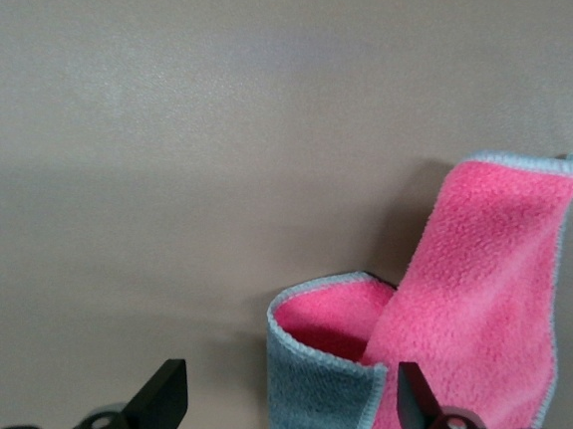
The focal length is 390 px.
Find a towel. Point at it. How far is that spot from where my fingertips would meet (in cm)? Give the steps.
Where the fingertips would meet: at (296, 371), depth ~ 16.4 cm
Towel: at (468, 314), depth ~ 15.7 cm
Ahead = object depth - fingertip depth = 15.7 - 16.4 = -0.7 cm
Right of the fingertips ~ 7.1 cm
Down from the fingertips ~ -2.6 cm
Distance = sqrt(ahead**2 + right**2 + down**2) = sqrt((-0.7)**2 + 7.1**2 + (-2.6)**2) = 7.6 cm
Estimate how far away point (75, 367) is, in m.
0.20
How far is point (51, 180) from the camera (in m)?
0.18
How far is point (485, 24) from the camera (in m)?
0.16
